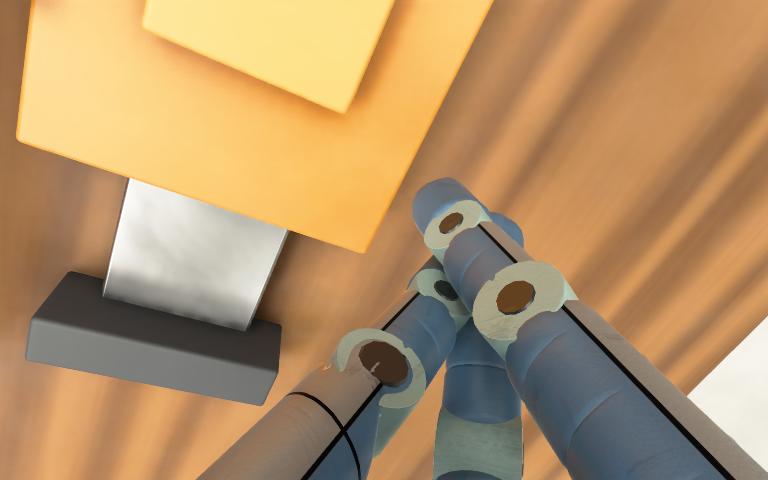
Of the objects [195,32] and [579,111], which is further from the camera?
[579,111]

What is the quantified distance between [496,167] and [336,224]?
8.5 cm

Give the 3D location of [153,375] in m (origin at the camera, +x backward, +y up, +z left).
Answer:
(-0.203, -0.059, 0.100)

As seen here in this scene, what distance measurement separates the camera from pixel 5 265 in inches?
8.08

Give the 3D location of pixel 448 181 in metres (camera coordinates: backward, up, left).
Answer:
(-0.130, 0.016, -0.018)

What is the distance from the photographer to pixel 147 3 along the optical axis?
4.76 inches

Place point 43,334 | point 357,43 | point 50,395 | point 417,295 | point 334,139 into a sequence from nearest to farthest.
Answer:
point 417,295 < point 357,43 < point 334,139 < point 43,334 < point 50,395

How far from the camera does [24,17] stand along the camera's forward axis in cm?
16.1

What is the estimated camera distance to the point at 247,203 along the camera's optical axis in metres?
0.165

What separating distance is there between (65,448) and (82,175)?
0.173m

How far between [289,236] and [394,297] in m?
0.064

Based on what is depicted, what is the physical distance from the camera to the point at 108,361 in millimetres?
195

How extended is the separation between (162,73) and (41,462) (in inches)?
10.04

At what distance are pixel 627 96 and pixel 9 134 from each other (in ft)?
0.832

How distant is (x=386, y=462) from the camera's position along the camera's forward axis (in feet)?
1.023

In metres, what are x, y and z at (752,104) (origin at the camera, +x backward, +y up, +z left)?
(-0.216, 0.063, -0.171)

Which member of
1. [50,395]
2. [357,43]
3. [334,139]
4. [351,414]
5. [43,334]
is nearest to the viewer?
[351,414]

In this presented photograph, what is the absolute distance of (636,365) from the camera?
0.062 metres

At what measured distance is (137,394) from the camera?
252mm

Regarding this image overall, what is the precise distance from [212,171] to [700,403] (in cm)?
199.3

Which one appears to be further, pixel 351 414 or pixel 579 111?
pixel 579 111

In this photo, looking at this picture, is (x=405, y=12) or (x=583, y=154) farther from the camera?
(x=583, y=154)

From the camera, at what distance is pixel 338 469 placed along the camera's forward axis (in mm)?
64
